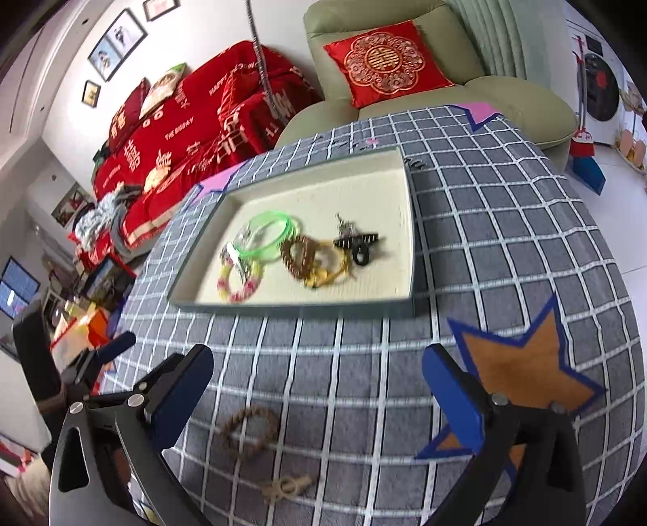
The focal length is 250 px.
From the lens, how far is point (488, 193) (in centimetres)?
21.5

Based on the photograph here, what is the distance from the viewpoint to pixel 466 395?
68 mm

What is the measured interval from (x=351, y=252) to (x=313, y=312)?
7.2 cm

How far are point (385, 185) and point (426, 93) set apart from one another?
71.2cm

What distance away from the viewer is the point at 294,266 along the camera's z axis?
0.817ft

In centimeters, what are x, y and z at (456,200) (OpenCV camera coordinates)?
(14.9, -8.0, 22.6)

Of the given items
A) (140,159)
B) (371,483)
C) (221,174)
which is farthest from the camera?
(140,159)

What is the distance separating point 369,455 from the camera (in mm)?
137

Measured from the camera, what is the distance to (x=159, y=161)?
1.499 metres

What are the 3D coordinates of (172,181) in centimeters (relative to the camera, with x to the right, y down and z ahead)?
(-80.5, -52.8, 114.4)

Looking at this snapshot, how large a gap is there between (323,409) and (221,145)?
3.312ft

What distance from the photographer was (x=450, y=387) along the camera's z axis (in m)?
0.080

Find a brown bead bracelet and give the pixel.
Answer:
(249,431)

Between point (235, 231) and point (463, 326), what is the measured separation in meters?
0.320

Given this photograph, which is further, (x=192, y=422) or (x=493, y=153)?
(x=493, y=153)

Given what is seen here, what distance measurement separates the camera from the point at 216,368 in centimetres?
23.3

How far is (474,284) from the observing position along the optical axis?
0.174 meters

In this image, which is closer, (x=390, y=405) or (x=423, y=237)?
(x=390, y=405)
